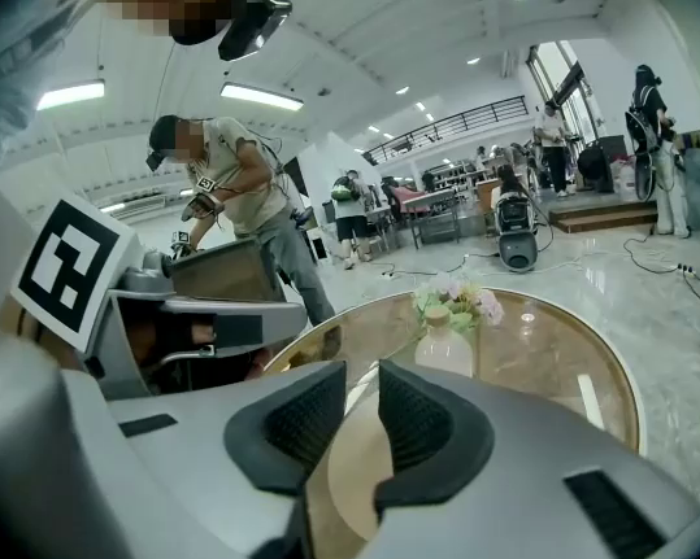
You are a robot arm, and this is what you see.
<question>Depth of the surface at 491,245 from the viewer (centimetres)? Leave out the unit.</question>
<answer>187.4</answer>
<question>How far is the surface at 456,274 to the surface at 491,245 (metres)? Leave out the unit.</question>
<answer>0.830</answer>
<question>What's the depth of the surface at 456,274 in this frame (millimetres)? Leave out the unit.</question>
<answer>1541</answer>
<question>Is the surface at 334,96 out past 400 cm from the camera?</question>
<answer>no</answer>
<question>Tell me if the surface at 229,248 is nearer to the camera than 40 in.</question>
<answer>yes</answer>
